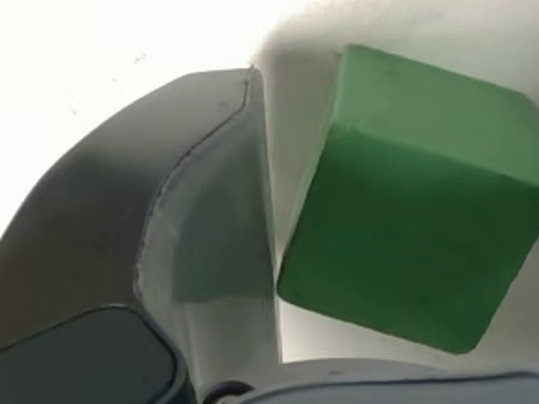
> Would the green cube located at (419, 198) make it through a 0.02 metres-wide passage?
nope
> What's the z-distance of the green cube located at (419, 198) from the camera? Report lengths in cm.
12
